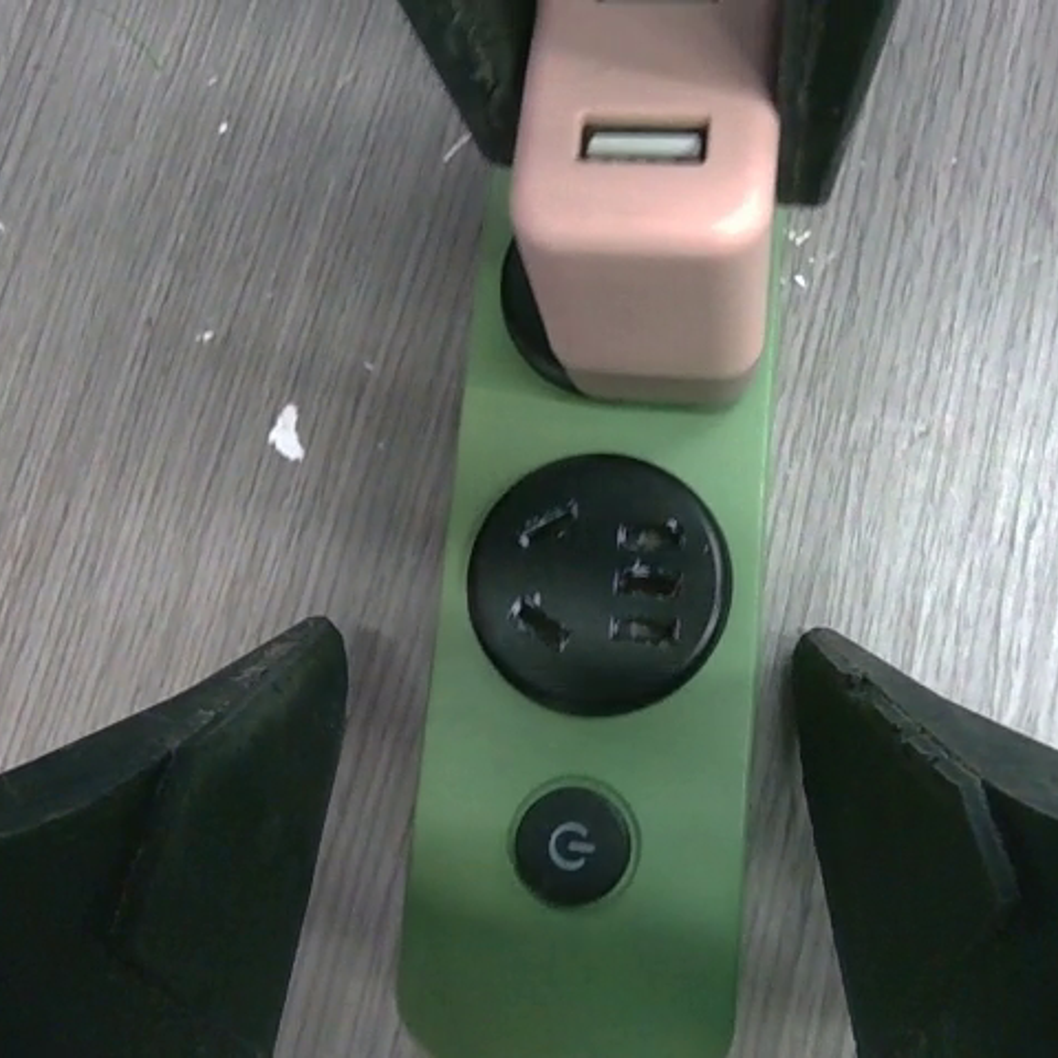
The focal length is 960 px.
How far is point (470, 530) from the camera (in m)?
0.137
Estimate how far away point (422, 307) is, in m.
0.176
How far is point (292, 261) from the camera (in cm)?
18.2
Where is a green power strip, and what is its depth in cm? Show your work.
Pixel: (534, 979)
Endpoints: (439, 613), (758, 636)
Apparent size = √((758 − 439)² + (636 − 613)²) = 320 px
Physical size ≈ 4.5 cm
Depth = focal length × physical size ÷ apparent size = 960 × 4.5 ÷ 320 = 13.5 cm
